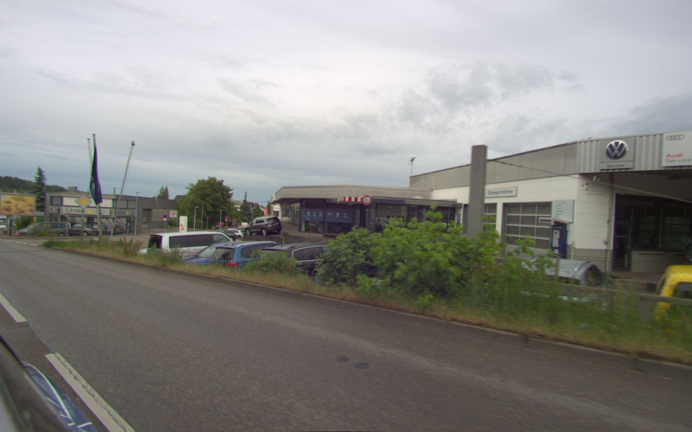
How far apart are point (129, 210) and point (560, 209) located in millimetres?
63176

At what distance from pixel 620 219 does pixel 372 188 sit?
50.3ft

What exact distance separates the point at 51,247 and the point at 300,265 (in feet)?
63.4

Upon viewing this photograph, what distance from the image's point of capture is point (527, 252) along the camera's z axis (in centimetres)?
585

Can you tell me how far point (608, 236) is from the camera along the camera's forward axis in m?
16.0

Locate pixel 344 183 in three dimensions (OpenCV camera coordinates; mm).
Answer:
(300, -2331, 27335)

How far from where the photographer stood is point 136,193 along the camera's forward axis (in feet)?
172

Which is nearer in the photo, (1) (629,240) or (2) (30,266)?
(2) (30,266)

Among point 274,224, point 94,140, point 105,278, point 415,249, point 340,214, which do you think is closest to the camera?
point 415,249

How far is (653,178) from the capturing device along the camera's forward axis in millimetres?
16583

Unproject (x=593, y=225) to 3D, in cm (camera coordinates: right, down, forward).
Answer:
(1115, 48, 1584)

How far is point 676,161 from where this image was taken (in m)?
13.3

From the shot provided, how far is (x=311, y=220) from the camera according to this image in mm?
33546

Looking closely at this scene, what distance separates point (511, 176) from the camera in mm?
19702

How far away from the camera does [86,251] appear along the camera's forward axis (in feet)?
54.8

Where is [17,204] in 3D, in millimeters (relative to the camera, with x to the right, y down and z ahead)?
(-42614, -1344, 47483)

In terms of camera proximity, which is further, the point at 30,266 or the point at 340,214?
the point at 340,214

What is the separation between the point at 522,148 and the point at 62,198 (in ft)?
211

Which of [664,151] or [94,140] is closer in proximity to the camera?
[664,151]

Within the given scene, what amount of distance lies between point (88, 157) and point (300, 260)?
71.2ft

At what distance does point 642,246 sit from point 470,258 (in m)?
15.4

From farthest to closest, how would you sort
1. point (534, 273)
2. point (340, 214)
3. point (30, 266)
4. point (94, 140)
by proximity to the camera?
point (340, 214) > point (94, 140) > point (30, 266) > point (534, 273)

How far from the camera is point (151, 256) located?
1295cm
